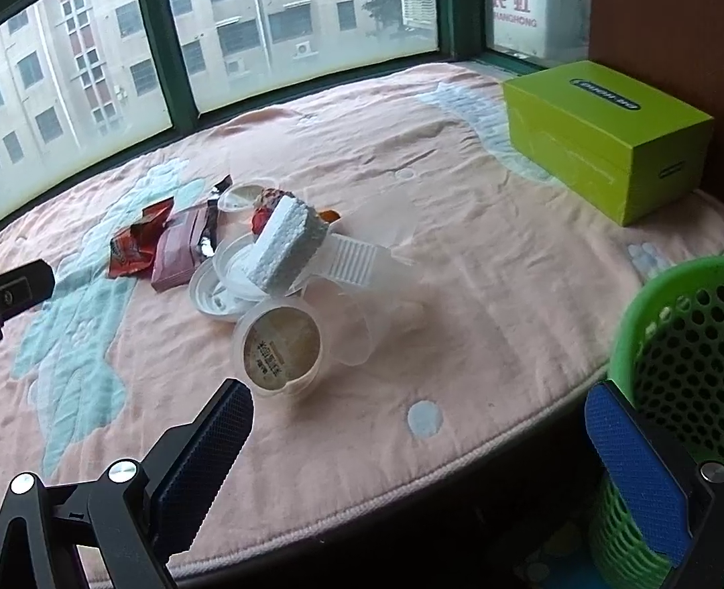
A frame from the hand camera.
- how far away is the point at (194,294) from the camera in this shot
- Roughly 34.3 centimetres.
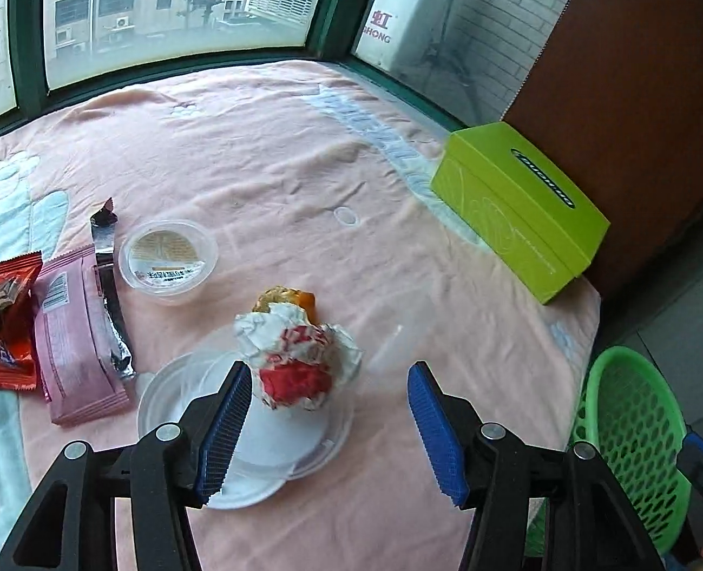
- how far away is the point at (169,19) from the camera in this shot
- Roughly 36.3 centimetres.
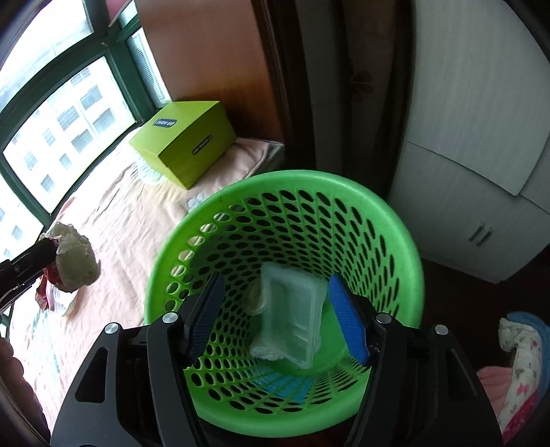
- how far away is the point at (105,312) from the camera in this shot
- Roughly 22.3 centimetres.
